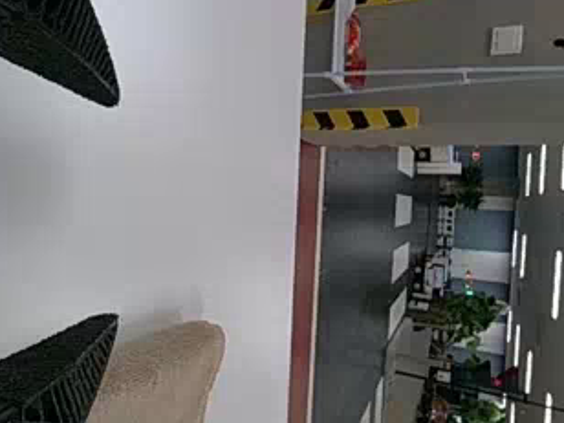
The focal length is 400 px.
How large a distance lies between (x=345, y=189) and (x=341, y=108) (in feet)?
5.923

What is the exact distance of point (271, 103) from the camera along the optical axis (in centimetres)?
50.0

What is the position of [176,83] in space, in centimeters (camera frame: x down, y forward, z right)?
(-11.3, 34.7, -9.3)

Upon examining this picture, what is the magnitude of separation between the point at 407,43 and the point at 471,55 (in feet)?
1.017

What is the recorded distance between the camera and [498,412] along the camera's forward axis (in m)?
10.635

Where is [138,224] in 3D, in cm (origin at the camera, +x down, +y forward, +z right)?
(1.0, 31.8, -11.6)

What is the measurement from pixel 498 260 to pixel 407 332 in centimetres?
666.1

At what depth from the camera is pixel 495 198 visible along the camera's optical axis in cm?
1288.1

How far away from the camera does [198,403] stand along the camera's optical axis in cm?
33.9

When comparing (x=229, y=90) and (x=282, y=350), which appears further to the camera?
(x=282, y=350)

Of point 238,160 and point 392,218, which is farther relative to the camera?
point 392,218

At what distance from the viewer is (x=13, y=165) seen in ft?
0.757

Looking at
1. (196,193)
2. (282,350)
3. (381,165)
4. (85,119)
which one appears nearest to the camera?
(85,119)

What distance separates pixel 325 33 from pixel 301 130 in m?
0.541

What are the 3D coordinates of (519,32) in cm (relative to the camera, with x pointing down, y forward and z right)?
(-80.2, 175.7, 105.9)

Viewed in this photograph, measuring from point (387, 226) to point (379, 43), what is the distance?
4.107 m

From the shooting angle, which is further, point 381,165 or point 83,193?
point 381,165

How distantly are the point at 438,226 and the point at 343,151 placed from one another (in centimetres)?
1087.1

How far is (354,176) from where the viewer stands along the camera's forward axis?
4144 millimetres

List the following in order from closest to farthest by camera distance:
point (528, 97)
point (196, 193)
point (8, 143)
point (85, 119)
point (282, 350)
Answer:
point (8, 143)
point (85, 119)
point (196, 193)
point (282, 350)
point (528, 97)

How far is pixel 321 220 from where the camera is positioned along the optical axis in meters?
3.277

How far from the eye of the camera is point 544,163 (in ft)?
29.020

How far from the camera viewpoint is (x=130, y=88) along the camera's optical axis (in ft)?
0.995
